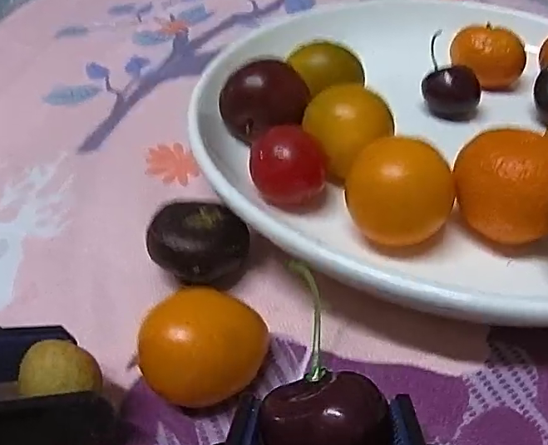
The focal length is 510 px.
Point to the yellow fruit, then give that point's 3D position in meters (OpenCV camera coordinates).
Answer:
[57,370], at (-0.060, 0.038, 0.126)

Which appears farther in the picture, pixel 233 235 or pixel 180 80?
pixel 180 80

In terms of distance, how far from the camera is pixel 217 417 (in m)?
0.15

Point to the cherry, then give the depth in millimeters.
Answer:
(326, 437), 100 millimeters

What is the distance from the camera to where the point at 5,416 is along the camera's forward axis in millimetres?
106

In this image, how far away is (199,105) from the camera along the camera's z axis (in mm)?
217

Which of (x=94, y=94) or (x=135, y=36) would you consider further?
(x=135, y=36)

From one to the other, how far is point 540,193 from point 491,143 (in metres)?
0.03

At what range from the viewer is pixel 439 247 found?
178 millimetres

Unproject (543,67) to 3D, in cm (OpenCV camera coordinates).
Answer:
(13.5, -8.4, 22.9)

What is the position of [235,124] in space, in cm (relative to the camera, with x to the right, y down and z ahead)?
(-1.7, -4.2, 21.8)

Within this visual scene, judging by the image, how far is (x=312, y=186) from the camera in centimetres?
18.5

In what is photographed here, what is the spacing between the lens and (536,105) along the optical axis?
0.23m

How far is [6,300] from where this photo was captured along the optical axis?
0.20 metres

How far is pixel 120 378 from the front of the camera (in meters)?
0.16

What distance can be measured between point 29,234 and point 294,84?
13.9 centimetres

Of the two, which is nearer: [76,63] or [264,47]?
[264,47]

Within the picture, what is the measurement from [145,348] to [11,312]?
0.283ft

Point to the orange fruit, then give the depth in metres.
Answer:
[201, 345], 0.136 metres

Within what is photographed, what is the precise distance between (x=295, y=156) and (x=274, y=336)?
0.210 feet
